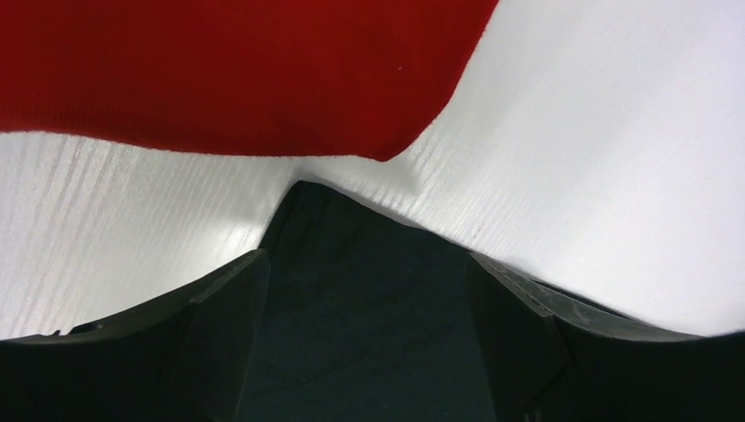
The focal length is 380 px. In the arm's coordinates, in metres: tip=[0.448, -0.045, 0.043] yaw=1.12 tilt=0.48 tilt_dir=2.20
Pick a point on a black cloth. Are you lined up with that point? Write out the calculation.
Black cloth: pixel (368, 355)
Where the gripper would land: (350, 225)
Gap right in the picture ≈ 0.009 m
Gap up in the picture ≈ -0.083 m
Picture right, in the arm's axes = (cos(yaw), sin(yaw)) = (cos(1.12), sin(1.12)) = (0.436, 0.900)
Picture up, in the arm's axes = (-sin(yaw), cos(yaw)) = (-0.900, 0.436)
Move = gap right × picture right + gap up × picture up = 0.009 × (0.436, 0.900) + (-0.083) × (-0.900, 0.436) = (0.079, -0.028) m
Target = tip + move = (0.448, -0.045) + (0.079, -0.028) = (0.527, -0.073) m
Distance to move = √(0.079² + (-0.028)²) = 0.084 m
Lined up (within 0.02 m)? 0.084 ≥ 0.02, so no
